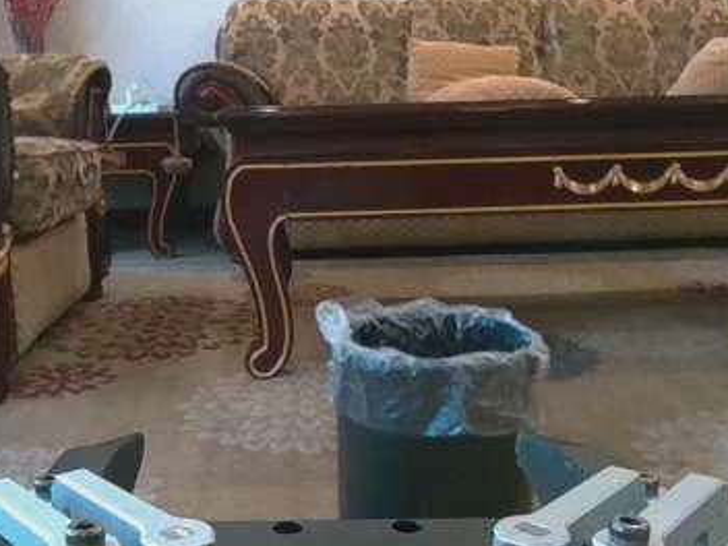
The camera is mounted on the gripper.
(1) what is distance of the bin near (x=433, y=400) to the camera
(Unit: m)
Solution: 0.803
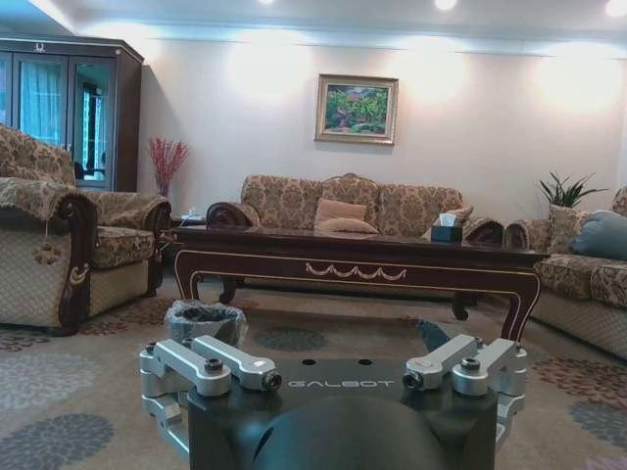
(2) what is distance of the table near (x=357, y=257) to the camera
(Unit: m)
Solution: 1.757
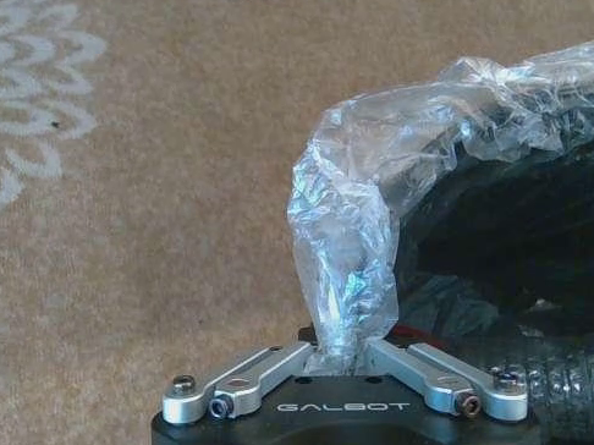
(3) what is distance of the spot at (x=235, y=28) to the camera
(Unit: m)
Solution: 0.573
